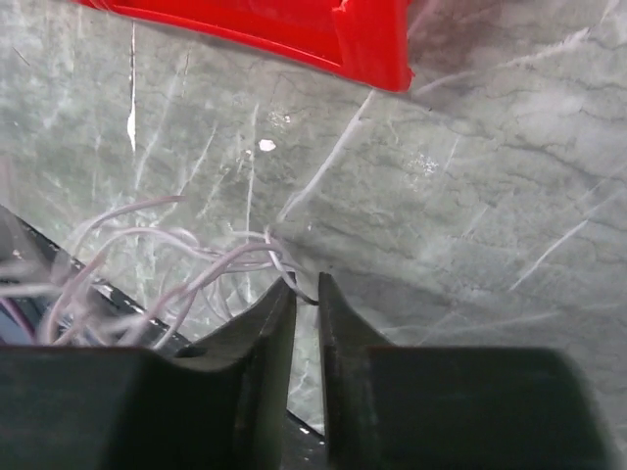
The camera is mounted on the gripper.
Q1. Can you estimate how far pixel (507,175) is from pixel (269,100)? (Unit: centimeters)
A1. Roughly 9.1 centimeters.

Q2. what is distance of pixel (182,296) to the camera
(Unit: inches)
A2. Roughly 8.7 inches.

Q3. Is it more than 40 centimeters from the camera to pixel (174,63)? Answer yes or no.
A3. No.

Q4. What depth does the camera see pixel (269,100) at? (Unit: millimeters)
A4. Close to 151 millimeters.

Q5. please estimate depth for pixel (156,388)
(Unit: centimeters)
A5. 3.6 centimeters or so.

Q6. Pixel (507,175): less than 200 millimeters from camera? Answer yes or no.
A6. Yes.

